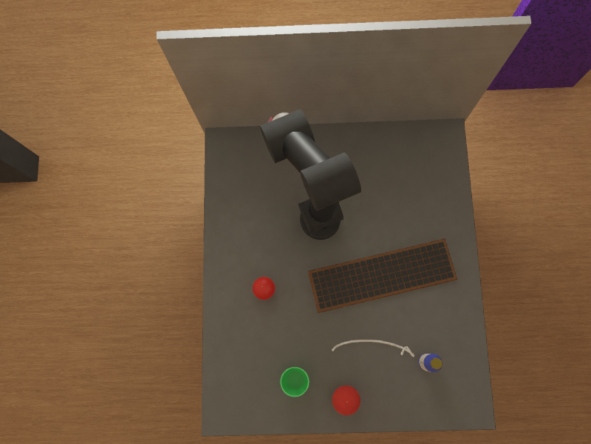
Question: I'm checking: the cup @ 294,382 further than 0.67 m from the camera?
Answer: Yes.

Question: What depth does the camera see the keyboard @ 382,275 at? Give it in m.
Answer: ~1.66 m.

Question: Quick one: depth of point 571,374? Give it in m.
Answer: ~2.29 m.

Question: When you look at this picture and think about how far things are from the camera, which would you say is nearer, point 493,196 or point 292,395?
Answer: Point 292,395.

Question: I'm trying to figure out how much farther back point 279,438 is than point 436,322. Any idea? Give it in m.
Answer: ~0.63 m.

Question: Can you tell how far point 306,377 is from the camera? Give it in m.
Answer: ~1.53 m.

